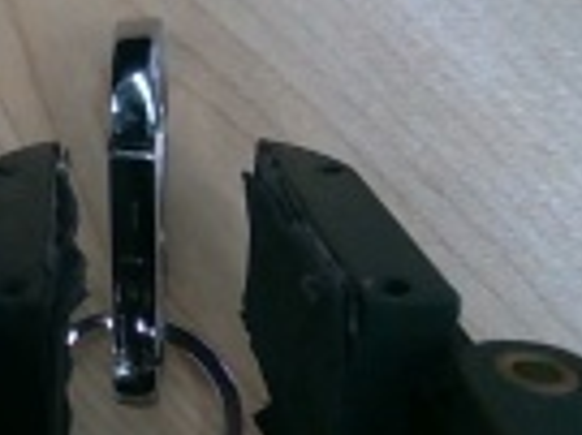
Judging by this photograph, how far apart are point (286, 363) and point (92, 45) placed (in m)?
0.058

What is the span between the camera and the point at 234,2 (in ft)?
0.421

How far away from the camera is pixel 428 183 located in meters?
0.133

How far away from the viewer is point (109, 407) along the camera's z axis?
0.422ft

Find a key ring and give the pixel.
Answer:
[140, 195]

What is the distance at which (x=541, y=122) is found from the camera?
0.134m

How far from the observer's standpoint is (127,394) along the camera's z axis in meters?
0.127

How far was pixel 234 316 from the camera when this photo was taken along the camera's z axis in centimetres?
13.0

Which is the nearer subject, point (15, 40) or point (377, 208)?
point (377, 208)

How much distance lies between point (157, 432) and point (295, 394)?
1.85 inches

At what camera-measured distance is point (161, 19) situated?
0.126 meters

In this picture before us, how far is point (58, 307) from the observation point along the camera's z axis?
79 millimetres

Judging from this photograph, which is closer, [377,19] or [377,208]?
[377,208]

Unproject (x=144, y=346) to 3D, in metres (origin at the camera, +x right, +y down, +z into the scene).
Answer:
(-0.019, 0.017, 0.124)

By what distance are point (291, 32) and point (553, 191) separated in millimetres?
41

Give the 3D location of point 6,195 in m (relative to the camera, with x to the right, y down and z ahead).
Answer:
(-0.027, -0.002, 0.086)

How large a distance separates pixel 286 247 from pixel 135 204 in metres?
0.017
